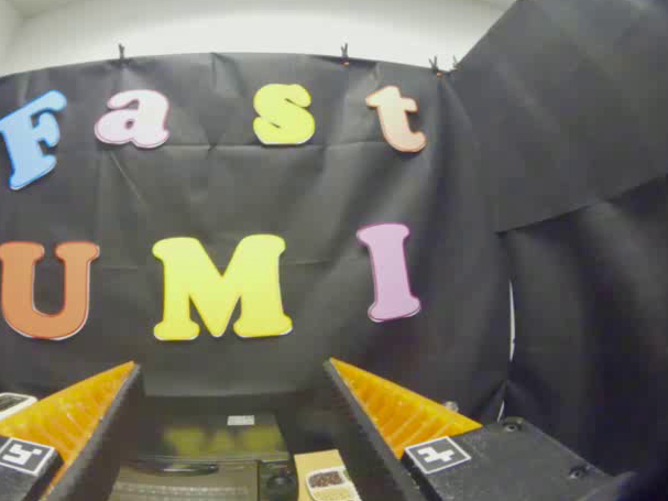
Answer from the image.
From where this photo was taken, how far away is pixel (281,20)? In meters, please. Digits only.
1.447
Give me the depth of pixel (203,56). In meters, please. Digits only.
0.998
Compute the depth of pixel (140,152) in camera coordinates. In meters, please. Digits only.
0.871
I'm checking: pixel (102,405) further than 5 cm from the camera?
Yep
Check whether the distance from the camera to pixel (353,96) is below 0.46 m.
Nope
